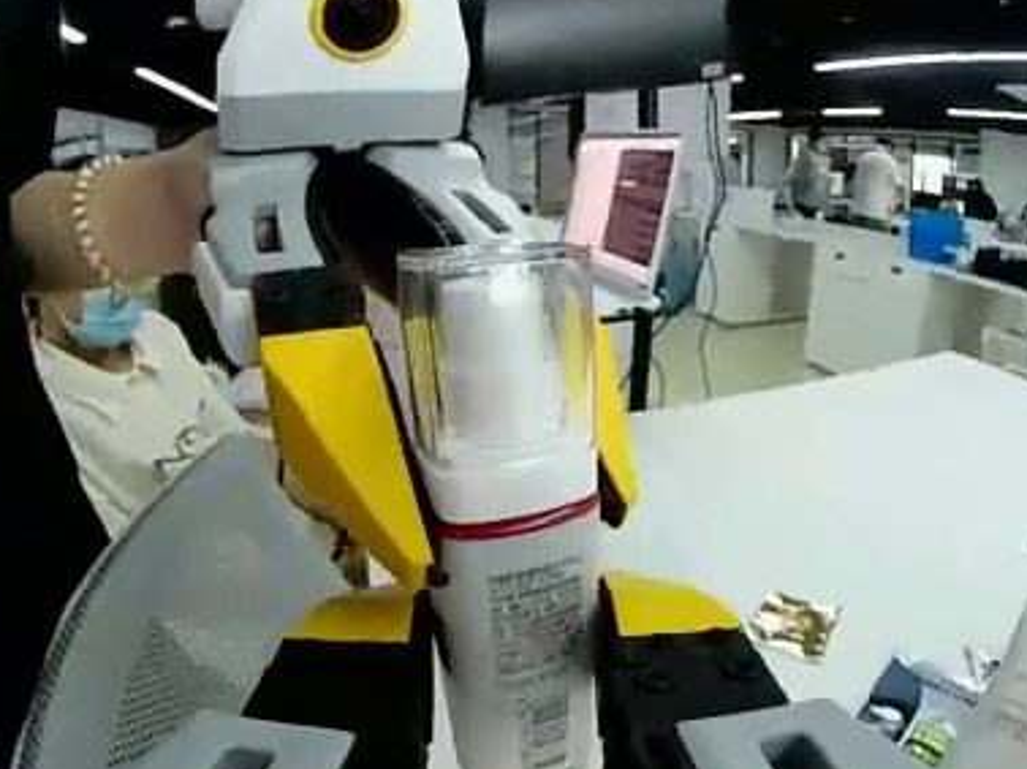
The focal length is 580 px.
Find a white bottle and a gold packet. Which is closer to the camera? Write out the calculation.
White bottle: at (495, 316), depth ≈ 8.0 cm
Gold packet: at (789, 626), depth ≈ 35.6 cm
Compare the depths: 8.0 < 35.6
Closer: white bottle
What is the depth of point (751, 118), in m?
5.04
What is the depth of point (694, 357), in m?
3.26
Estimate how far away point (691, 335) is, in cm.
369.2
